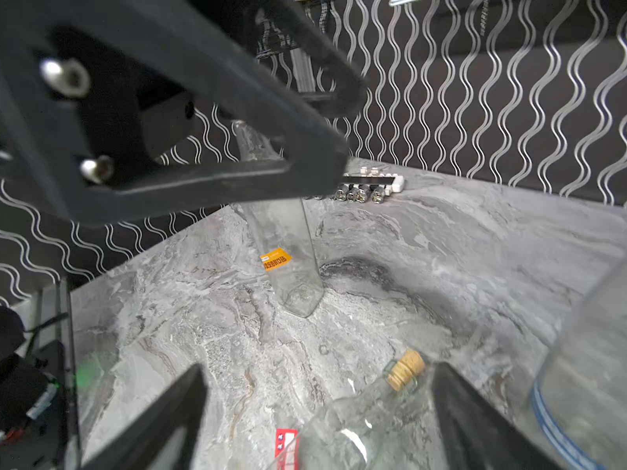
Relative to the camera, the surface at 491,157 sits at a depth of 0.54 m.
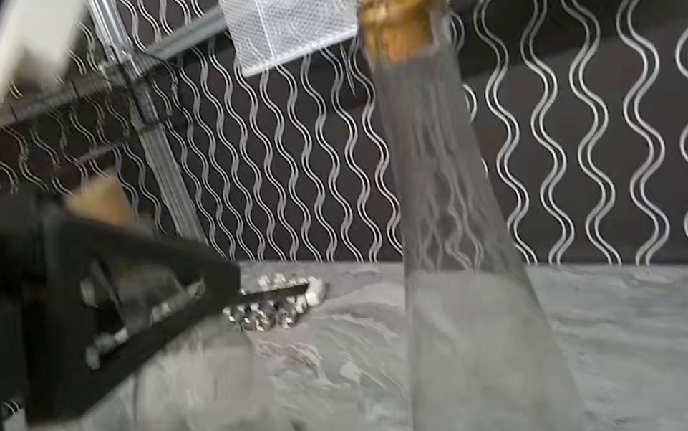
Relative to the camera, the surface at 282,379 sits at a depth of 0.55 m.
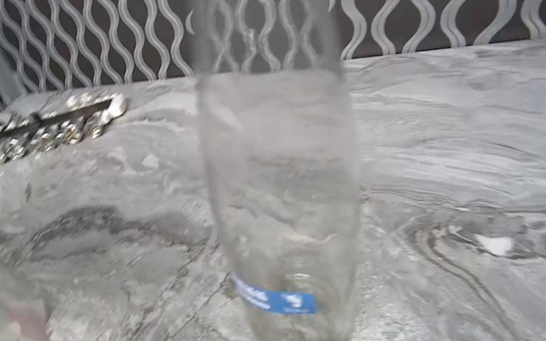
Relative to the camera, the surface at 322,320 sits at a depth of 0.20 m.
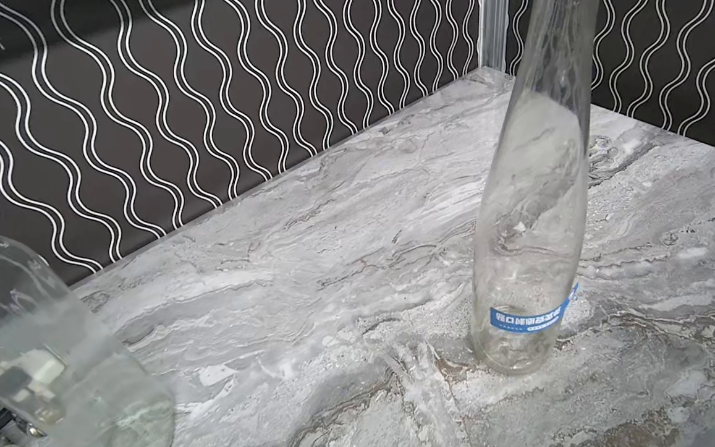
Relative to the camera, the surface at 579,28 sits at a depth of 0.19 m.
